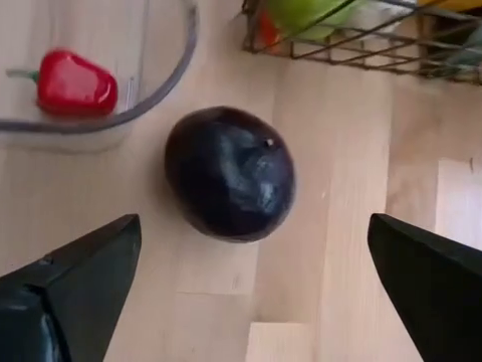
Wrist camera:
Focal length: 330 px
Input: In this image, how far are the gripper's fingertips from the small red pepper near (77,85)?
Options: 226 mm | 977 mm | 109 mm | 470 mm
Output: 109 mm
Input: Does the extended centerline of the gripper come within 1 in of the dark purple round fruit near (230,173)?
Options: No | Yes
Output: Yes
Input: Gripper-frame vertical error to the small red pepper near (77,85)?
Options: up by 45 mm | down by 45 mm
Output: up by 45 mm
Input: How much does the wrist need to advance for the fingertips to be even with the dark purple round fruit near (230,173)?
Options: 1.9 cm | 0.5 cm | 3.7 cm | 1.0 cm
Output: 3.7 cm
